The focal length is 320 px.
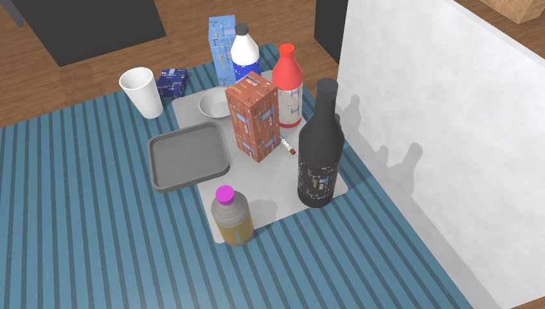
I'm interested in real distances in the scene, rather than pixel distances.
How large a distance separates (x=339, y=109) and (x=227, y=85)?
2.027 ft

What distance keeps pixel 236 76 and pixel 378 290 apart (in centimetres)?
56.8

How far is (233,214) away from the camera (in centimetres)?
53.5

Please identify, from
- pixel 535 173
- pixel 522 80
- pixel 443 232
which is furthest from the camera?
pixel 443 232

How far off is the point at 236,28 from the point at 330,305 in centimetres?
59.2

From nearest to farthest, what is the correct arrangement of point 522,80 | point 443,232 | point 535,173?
point 522,80, point 535,173, point 443,232

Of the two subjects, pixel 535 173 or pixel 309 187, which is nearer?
pixel 309 187

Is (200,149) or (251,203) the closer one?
(251,203)

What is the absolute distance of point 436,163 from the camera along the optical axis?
0.917 m

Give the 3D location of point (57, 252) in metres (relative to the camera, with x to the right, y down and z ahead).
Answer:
(-0.428, 0.194, 0.641)

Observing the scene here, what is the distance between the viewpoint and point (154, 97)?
797mm

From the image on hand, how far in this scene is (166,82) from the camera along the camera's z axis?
2.871 ft

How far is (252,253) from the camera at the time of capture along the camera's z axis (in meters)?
0.619

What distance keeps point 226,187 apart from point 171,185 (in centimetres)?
22.3

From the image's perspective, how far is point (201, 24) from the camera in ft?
8.216

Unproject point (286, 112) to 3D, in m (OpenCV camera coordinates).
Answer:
(0.034, -0.098, 0.751)

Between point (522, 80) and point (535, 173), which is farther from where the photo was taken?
point (535, 173)

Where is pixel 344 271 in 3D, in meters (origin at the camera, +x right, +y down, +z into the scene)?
(0.133, 0.214, 0.591)

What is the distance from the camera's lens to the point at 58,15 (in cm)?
204.2

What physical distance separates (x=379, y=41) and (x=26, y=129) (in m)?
1.005

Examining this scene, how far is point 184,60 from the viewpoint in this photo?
225.3 centimetres

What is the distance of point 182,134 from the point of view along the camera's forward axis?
2.621 feet

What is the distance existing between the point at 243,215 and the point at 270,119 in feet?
0.721
